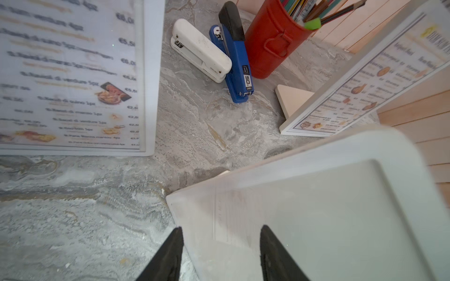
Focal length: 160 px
The side-to-side move that centers the gripper on the blue stapler at pixel 227,36 is 1.1 cm right.
The planar move that aligns the end effector with the white stapler at pixel 191,44 is 4.6 cm left and 10.6 cm up.
Aiming the tool tip at the menu holder at pixel 80,78 without moving forward requires 9.6 cm left and 7.7 cm up.
